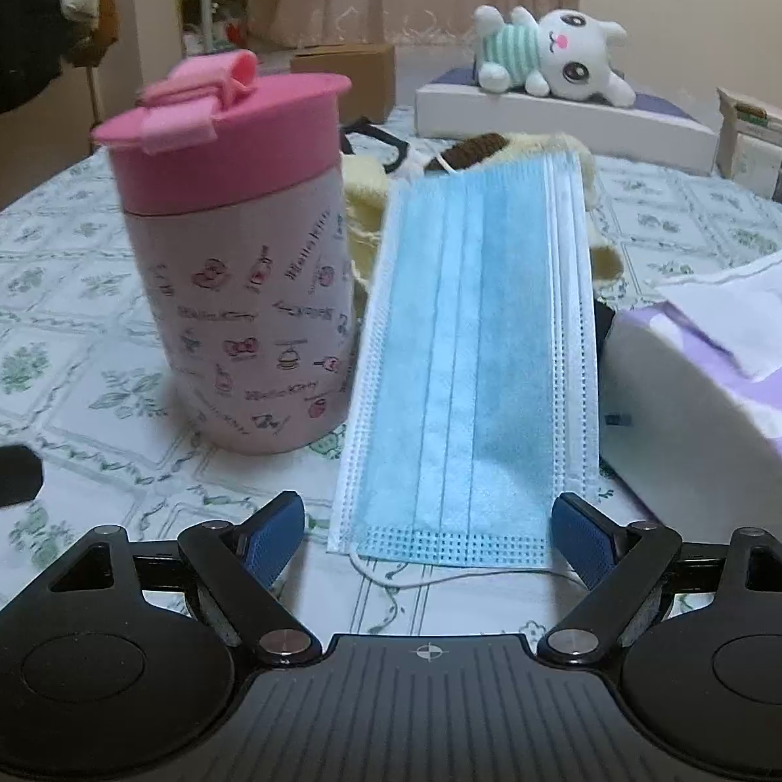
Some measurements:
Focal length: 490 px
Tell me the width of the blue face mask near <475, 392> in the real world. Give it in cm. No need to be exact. Approximately 9 cm.
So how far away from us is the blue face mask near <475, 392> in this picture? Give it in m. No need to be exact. 0.18 m from the camera.
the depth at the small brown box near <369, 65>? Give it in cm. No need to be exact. 52 cm from the camera.
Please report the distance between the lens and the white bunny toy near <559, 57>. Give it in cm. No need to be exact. I'd say 44 cm.
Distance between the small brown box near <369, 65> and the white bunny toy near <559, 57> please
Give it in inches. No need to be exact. I'd say 9 in.
